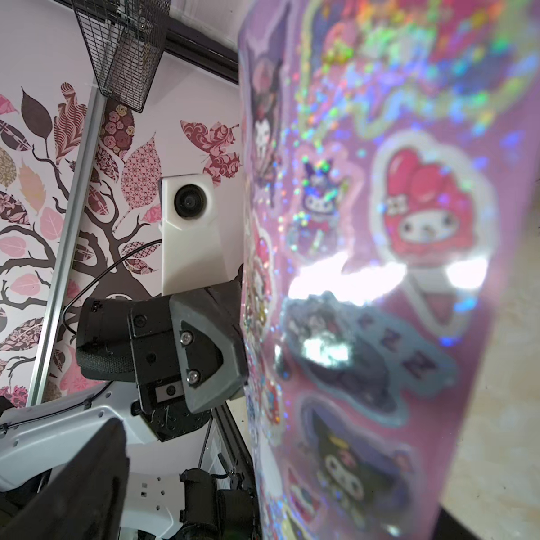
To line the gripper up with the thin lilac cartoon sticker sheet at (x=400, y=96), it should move 0.026 meters right and 0.088 meters up.
